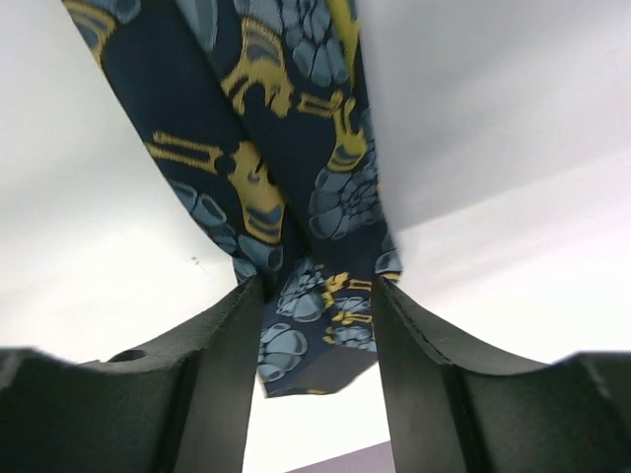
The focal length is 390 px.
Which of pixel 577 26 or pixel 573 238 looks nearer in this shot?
pixel 577 26

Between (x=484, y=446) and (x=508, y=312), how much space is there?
20.8 cm

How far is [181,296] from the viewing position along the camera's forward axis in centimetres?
17.9

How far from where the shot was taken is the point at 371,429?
300 mm

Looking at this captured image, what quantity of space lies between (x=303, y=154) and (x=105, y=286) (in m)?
0.110

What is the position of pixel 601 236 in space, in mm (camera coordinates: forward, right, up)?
(201, 154, -3)

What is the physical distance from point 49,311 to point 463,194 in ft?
0.635

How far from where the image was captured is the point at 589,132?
153mm

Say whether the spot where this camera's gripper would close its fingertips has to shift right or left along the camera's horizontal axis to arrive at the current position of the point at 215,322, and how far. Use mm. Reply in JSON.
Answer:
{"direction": "left", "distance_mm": 24}

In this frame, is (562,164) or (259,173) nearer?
(259,173)

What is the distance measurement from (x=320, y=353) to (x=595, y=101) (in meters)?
0.158

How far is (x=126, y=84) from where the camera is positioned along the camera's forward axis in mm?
107

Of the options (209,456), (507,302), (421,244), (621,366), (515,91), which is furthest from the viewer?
(507,302)

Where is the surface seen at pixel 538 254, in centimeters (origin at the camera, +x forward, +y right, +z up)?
(20.2, 12.0, -1.3)

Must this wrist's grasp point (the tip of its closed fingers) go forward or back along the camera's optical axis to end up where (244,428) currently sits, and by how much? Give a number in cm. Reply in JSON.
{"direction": "back", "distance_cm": 3.8}

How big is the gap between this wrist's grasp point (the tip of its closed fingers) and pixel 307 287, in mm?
13

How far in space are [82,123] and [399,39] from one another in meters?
0.103

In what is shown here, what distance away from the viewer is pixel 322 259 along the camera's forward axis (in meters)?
0.155

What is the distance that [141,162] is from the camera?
131mm

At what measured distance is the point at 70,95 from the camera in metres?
0.114

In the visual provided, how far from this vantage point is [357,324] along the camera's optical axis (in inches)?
7.13

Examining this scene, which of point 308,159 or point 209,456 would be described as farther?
point 308,159

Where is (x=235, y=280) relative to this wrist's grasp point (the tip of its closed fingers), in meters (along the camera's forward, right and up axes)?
(0.028, -0.036, -0.006)

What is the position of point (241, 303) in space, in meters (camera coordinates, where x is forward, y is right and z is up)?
(0.110, -0.022, -0.021)

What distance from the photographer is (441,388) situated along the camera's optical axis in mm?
63

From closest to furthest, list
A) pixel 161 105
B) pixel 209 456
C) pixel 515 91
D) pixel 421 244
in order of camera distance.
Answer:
pixel 209 456 < pixel 161 105 < pixel 515 91 < pixel 421 244
